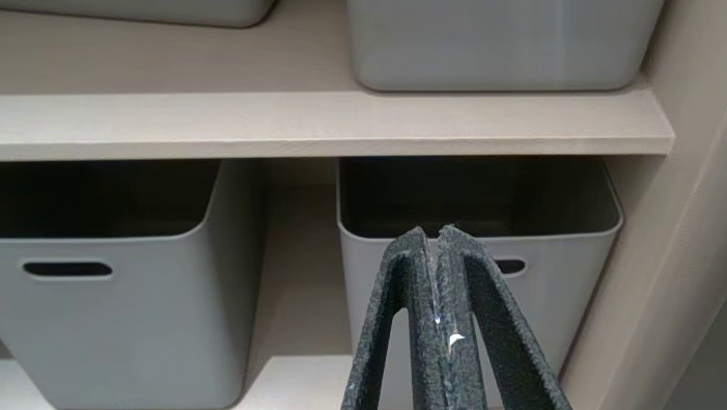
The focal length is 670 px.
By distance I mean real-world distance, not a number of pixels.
<question>Please determine how far apart pixel (109, 348) and pixel (248, 223) are.</question>
<answer>approximately 220 millimeters</answer>
<question>If I'm looking through this camera, how far away is pixel (161, 52)?</question>
<answer>approximately 611 millimeters</answer>
<question>What's the camera depth reading for pixel (612, 135)?</question>
<answer>approximately 519 millimeters</answer>
<question>Out of pixel (109, 348) and pixel (477, 195), which one is the farther away?</question>
<answer>pixel (477, 195)</answer>
<question>in the picture how much farther away pixel (248, 223) is than pixel (721, 404)</question>
<answer>approximately 376 millimeters</answer>
<question>is the camera less than 1000 millimeters away from pixel (563, 175)
(yes/no)</question>
<answer>yes</answer>
